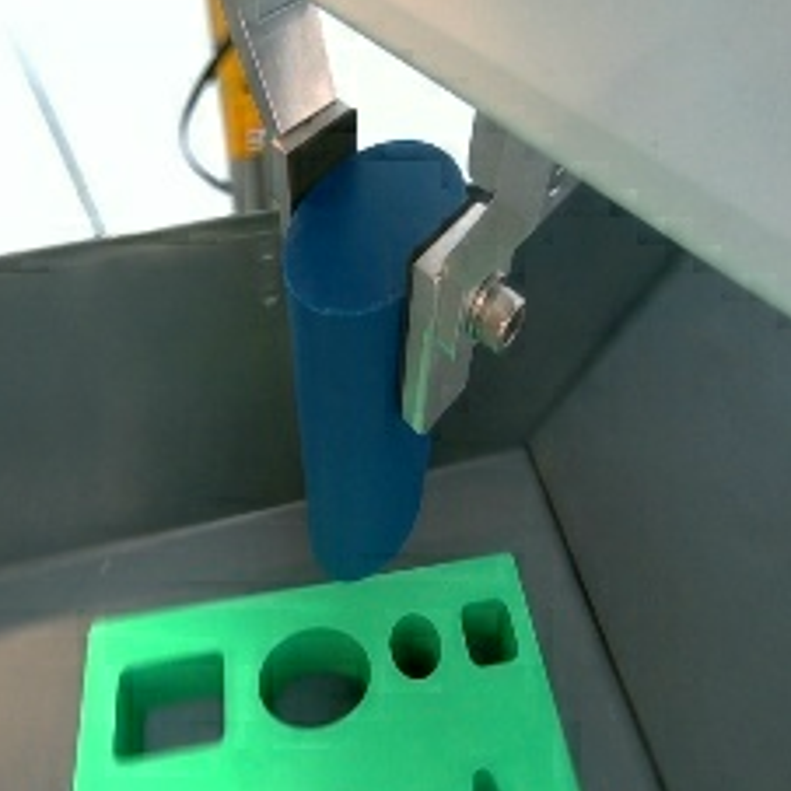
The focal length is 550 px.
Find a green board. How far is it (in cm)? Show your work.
Pixel: (414, 715)
Opposite edges: (82, 722), (558, 722)
Span in pixels = 558 - 82 = 476 px
True span ≈ 23.0 cm
Depth = focal length × true span / span in pixels = 550 × 23.0 / 476 = 26.6 cm
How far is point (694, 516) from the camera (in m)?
0.309
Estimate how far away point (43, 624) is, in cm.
33.3
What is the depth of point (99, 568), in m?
0.351
